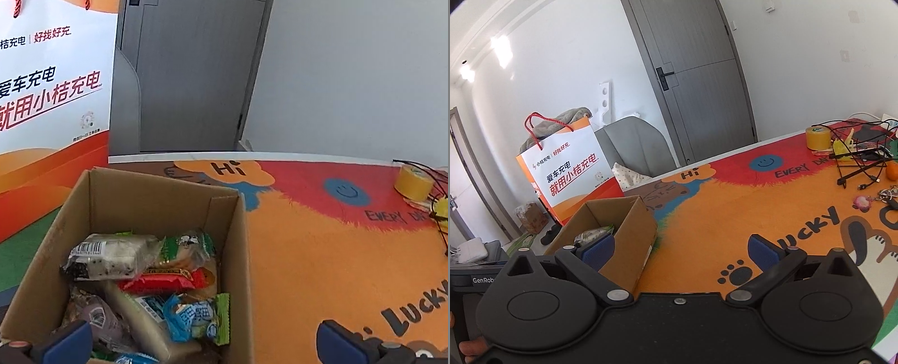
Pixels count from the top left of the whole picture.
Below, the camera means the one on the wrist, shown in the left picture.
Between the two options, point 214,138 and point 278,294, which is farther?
point 214,138

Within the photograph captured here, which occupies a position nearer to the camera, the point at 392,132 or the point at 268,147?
the point at 392,132

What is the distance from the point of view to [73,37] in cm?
34.7

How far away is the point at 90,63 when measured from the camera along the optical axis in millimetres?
386

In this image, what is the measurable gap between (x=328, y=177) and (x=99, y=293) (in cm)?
49.0

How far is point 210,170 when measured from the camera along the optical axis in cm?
58.9

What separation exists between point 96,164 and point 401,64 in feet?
3.654

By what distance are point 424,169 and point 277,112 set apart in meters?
1.136

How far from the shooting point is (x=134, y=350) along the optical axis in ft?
0.825

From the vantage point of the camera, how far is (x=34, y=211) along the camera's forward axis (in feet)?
1.286

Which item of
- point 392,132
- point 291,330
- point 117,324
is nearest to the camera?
point 117,324

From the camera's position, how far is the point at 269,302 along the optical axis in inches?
14.30

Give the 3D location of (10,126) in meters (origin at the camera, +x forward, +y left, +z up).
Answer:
(0.318, 0.215, 0.065)

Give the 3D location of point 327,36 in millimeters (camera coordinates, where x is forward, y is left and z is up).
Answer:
(1491, -469, 673)

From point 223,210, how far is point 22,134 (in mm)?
227

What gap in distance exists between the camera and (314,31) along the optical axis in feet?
5.181

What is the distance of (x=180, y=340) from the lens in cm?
24.3
